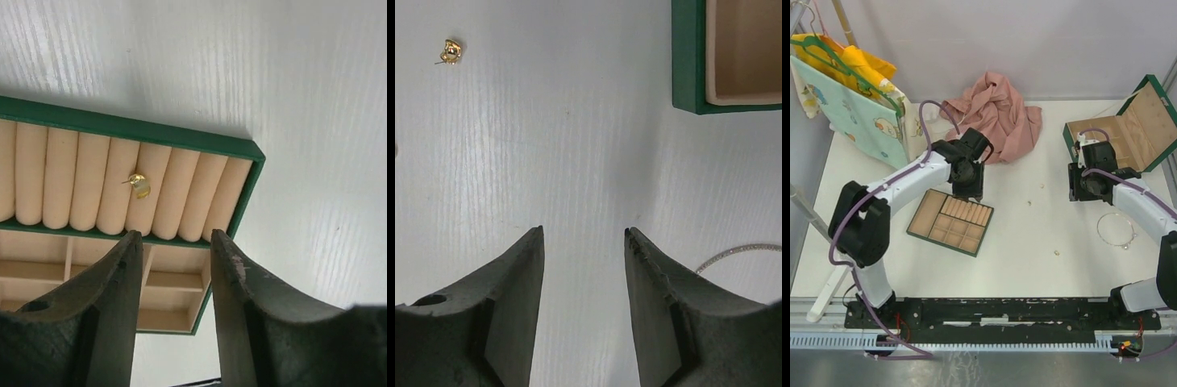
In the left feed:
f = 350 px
From where the camera is, is the spot at pixel [209, 360] the more distant one compared to the spot at pixel [85, 60]?

Yes

How far would I have to move to get from the spot at pixel [351, 77] to the gold stud near [138, 185] in a straight line? I need it in cm. Just the number.

13.7

From where this photo was taken, how far away is the gold stud near [138, 185]? I need it in cm. Just the number.

19.3

Estimate the camera's range to the tray near [74, 113]. I need it in cm. Just the number.

18.2

